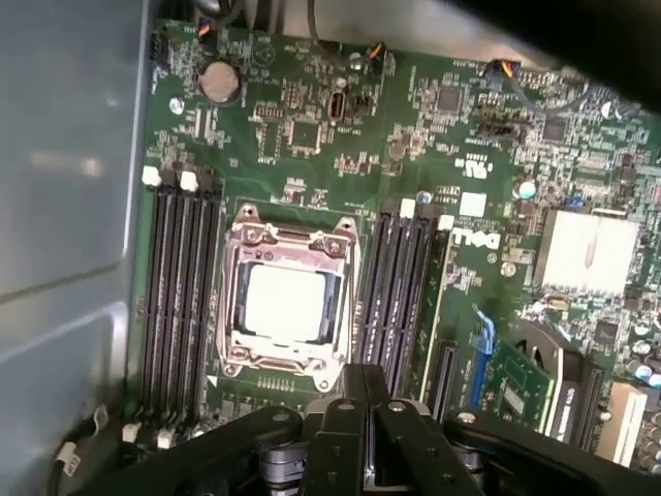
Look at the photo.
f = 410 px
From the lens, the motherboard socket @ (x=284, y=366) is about 9 inches away.
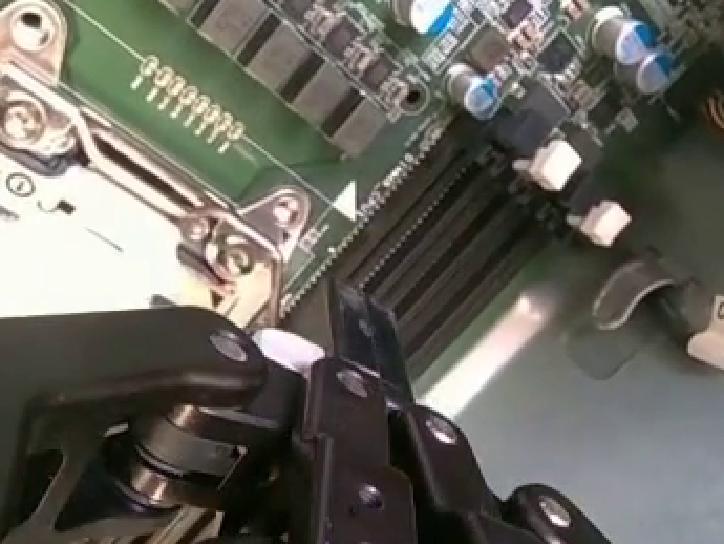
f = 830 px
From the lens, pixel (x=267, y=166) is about 6 inches away.
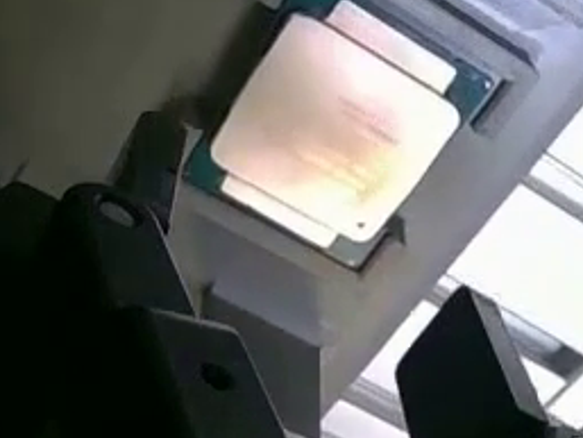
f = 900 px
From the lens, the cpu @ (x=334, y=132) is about 7 inches away.
